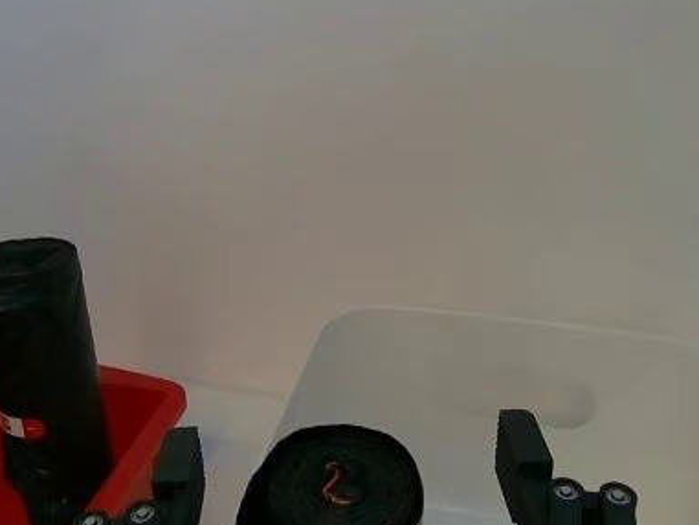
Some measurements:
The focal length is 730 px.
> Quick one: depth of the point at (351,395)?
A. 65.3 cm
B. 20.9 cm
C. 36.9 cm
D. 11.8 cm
C. 36.9 cm
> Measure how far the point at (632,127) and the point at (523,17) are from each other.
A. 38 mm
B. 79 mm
B. 79 mm
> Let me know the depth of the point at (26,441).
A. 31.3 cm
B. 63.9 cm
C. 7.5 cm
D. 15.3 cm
A. 31.3 cm
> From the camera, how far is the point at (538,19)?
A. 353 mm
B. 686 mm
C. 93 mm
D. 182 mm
A. 353 mm
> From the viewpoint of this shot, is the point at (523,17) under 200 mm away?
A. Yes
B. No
B. No
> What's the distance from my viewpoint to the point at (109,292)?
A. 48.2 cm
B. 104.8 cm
A. 48.2 cm
